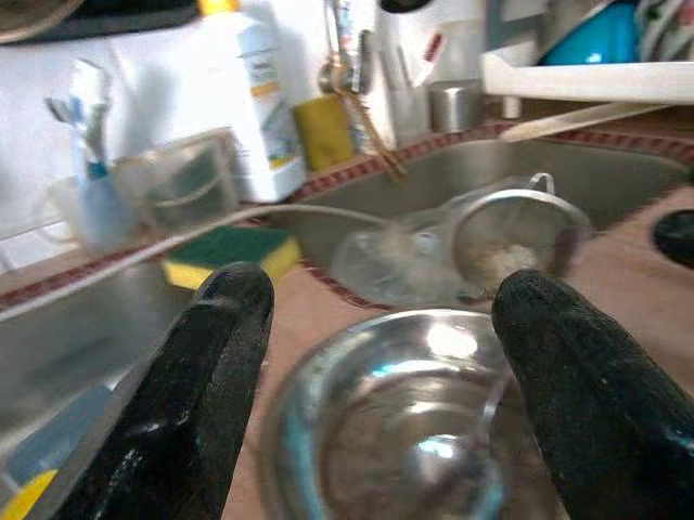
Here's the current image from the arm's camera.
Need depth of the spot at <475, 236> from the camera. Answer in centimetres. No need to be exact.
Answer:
57 cm
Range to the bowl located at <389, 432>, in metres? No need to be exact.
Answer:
0.20 m
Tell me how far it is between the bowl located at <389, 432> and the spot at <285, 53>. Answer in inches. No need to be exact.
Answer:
20 in
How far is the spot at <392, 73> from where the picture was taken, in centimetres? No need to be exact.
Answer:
59 cm
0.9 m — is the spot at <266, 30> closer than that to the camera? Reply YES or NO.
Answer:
YES
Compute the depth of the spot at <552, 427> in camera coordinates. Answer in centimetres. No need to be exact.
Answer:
8 cm
